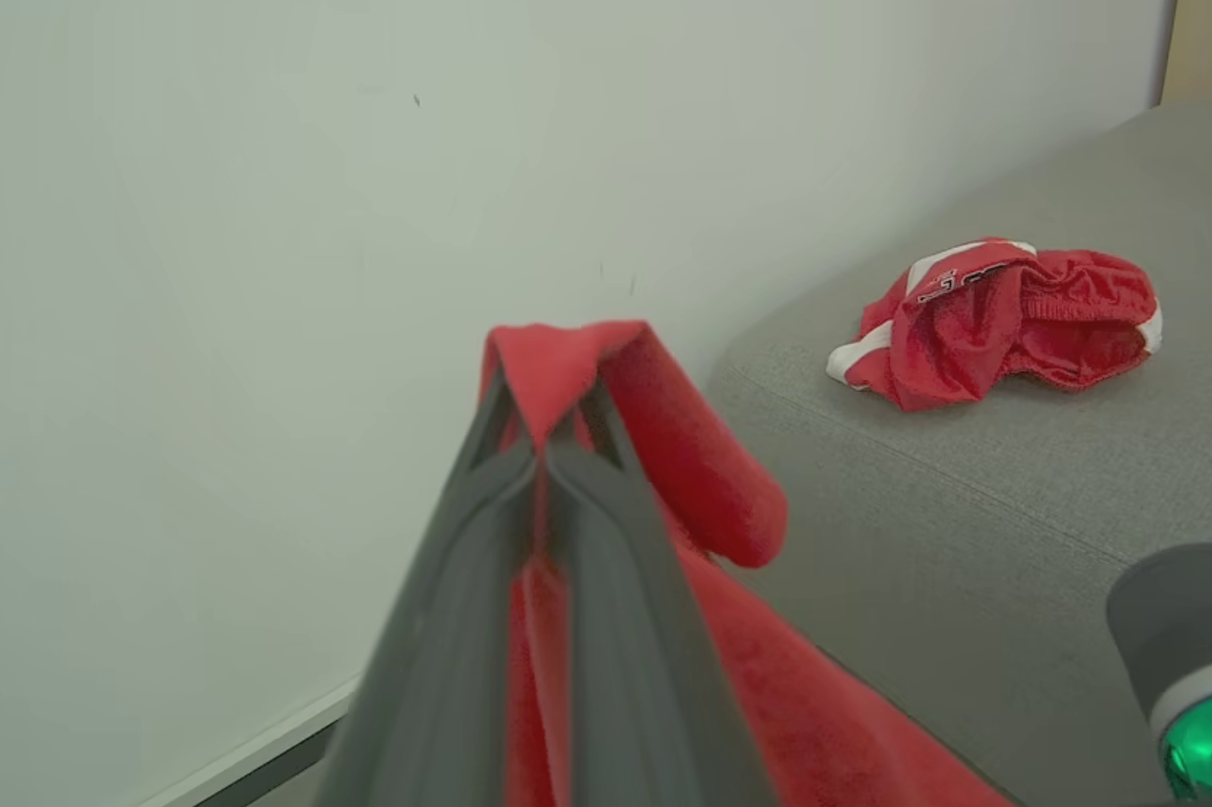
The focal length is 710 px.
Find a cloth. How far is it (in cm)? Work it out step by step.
Pixel: (997, 309)
Edge pixels: (981, 241), (999, 381)
Size in the image = √((999 - 981)² + (381 - 241)²) = 141 px
True size ≈ 10.2 cm
Depth = focal length · true size / size in the image = 710 · 10.2 / 141 = 51.4 cm
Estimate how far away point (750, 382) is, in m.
0.628
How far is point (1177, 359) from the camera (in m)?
0.493
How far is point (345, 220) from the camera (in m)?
0.573
